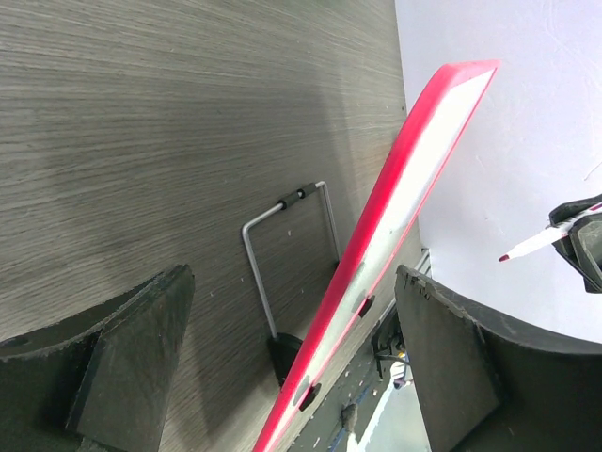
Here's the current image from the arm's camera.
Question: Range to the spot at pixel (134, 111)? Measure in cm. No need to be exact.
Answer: 22 centimeters

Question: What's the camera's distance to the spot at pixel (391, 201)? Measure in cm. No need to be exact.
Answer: 12 centimeters

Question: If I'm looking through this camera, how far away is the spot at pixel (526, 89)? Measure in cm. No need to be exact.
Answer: 69 centimeters

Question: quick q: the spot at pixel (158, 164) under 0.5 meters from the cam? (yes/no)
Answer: yes

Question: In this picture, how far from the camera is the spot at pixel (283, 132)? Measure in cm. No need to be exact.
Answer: 35 centimeters

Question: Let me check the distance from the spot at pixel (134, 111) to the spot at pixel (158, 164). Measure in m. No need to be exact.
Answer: 0.03 meters

